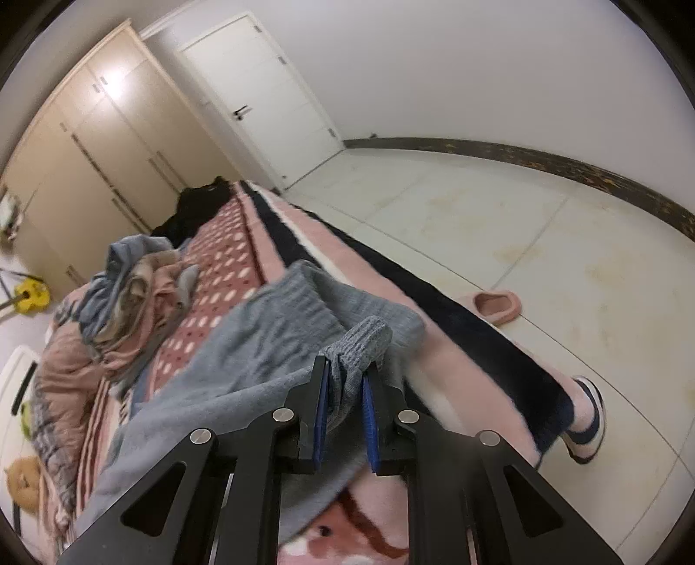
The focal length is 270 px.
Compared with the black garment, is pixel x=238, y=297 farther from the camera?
No.

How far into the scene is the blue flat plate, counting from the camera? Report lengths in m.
Can't see any blue flat plate.

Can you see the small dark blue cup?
No.

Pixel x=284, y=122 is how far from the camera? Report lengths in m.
Approx. 2.220 metres.

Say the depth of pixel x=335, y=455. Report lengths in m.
Approx. 0.126 metres.

